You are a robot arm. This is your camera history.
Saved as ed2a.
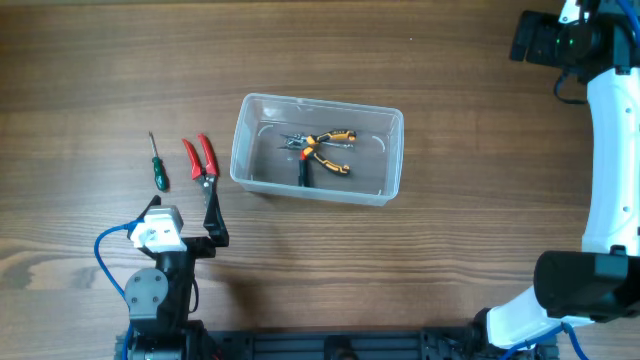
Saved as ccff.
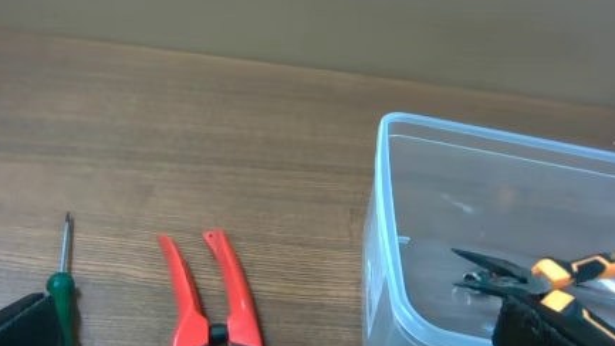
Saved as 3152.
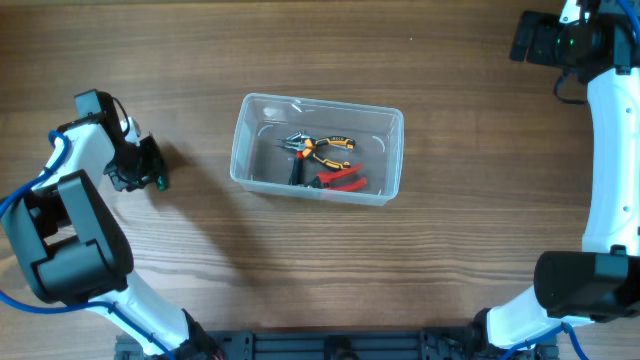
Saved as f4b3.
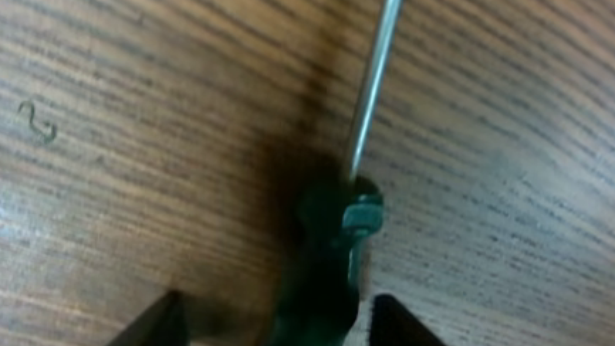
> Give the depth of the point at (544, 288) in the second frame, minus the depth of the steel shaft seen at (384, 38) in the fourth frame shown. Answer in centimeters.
23.3
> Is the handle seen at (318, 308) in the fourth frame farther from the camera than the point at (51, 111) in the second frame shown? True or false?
False.
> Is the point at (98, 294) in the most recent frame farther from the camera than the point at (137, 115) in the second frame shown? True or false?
False.
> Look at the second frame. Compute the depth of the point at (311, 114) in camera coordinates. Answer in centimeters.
51.4
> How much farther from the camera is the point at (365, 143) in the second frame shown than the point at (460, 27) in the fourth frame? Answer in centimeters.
39.7
